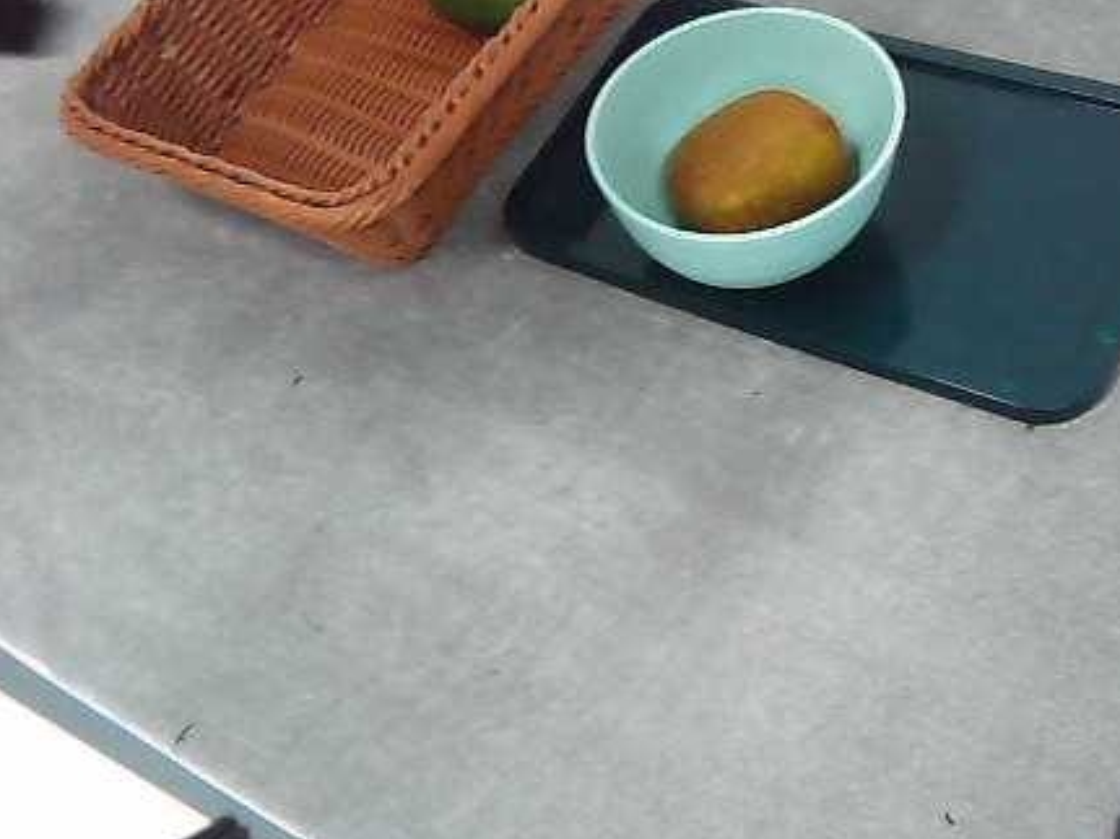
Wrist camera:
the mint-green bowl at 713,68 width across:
12.2 cm
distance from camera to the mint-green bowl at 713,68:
48.2 cm
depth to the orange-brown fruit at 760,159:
44.6 cm
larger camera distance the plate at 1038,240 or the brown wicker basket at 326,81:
the brown wicker basket
